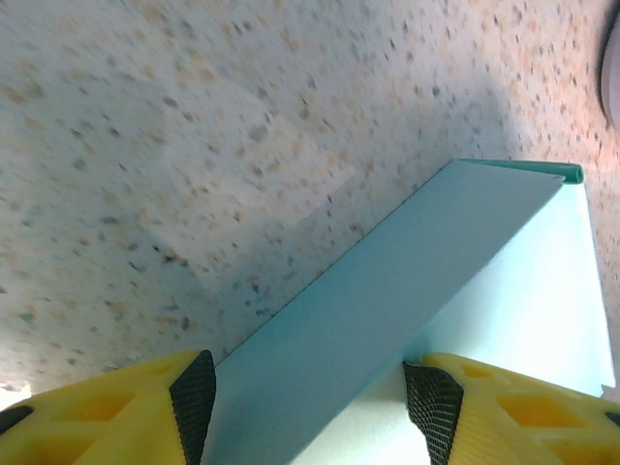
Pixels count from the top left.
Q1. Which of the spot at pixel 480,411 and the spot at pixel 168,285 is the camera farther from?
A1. the spot at pixel 168,285

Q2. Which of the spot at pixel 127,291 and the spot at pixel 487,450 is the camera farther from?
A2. the spot at pixel 127,291

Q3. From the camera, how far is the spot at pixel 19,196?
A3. 78 millimetres

